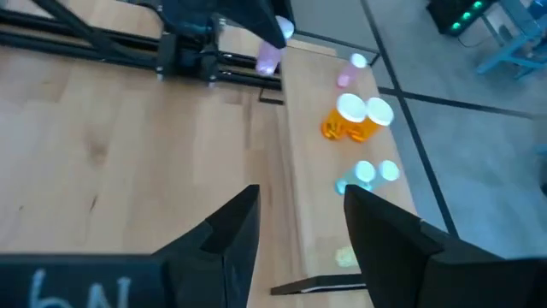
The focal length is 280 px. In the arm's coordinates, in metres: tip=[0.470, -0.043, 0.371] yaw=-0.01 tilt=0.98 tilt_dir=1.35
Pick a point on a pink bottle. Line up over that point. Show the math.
Pink bottle: at (357, 61)
Going straight down, the gripper lands at: (204, 297)
Offset right in the picture ≈ 0.186 m
Offset up in the picture ≈ 0.342 m
Picture right, in the arm's axes = (cos(yaw), sin(yaw)) = (cos(-0.01), sin(-0.01)) = (1.000, -0.010)
Picture up, in the arm's axes = (-sin(yaw), cos(yaw)) = (0.010, 1.000)
Move = offset right · picture right + offset up · picture up = 0.186 · (1.000, -0.010) + 0.342 · (0.010, 1.000) = (0.189, 0.340) m
Goal = tip + move = (0.470, -0.043) + (0.189, 0.340) = (0.659, 0.297) m
Length of the move = √(0.189² + 0.340²) = 0.389 m
Lined up before the move (within 0.02 m)? 0.389 ≥ 0.02, so no
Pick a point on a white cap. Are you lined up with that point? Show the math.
White cap: at (350, 103)
Going straight down, the gripper lands at: (204, 297)
Offset right in the picture ≈ 0.155 m
Offset up in the picture ≈ 0.236 m
Picture right, in the arm's axes = (cos(yaw), sin(yaw)) = (cos(-0.01), sin(-0.01)) = (1.000, -0.010)
Picture up, in the arm's axes = (-sin(yaw), cos(yaw)) = (0.010, 1.000)
Move = offset right · picture right + offset up · picture up = 0.155 · (1.000, -0.010) + 0.236 · (0.010, 1.000) = (0.157, 0.234) m
Goal = tip + move = (0.470, -0.043) + (0.157, 0.234) = (0.627, 0.191) m
Length of the move = √(0.157² + 0.234²) = 0.282 m
Lined up (within 0.02 m)? 0.282 ≥ 0.02, so no
